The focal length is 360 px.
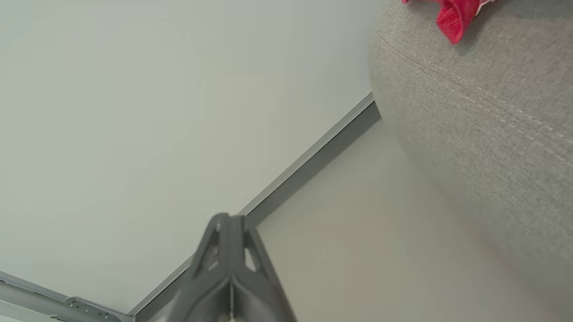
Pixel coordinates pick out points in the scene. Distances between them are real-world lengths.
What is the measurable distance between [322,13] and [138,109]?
34.3 centimetres

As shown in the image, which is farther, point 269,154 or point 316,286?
point 269,154

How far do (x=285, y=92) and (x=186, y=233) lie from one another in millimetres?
374

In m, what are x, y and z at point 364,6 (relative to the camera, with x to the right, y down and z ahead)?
(0.121, -0.249, 0.630)

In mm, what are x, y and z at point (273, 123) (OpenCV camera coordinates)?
(-26, -70, 693)

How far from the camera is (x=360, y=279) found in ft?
1.96

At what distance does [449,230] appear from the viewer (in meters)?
0.56

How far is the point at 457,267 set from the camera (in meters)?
0.52

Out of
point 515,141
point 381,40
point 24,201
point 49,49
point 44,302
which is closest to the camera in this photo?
point 515,141

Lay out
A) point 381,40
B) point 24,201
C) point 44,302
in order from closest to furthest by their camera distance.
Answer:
1. point 381,40
2. point 24,201
3. point 44,302

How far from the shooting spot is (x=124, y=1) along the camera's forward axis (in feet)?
1.68

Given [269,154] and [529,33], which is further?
[269,154]

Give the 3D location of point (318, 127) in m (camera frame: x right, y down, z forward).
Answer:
(0.059, -0.064, 0.726)

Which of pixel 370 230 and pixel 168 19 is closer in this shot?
pixel 168 19

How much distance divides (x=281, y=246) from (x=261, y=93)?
1.057ft

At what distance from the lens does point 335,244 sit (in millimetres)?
668

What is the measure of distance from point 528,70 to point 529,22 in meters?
0.03

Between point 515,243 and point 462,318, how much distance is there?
0.907 ft

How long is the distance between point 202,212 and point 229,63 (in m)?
0.32

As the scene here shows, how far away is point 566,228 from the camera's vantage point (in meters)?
0.20

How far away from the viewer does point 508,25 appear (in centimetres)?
23.6

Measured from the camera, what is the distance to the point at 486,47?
0.24 meters

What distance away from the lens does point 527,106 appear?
0.704ft
